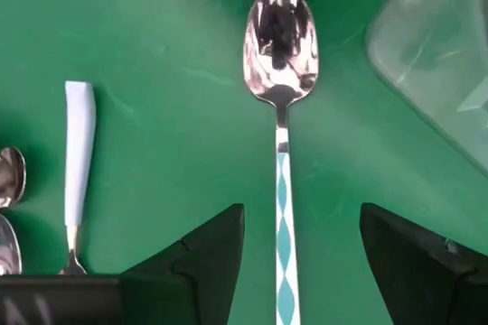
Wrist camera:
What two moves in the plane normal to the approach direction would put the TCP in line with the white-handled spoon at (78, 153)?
12.7 cm to the left; 0.0 cm up
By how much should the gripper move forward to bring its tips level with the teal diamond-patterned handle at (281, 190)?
5.3 cm
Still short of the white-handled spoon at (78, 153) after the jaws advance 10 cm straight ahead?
no
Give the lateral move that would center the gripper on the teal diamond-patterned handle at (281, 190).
0.6 cm to the left
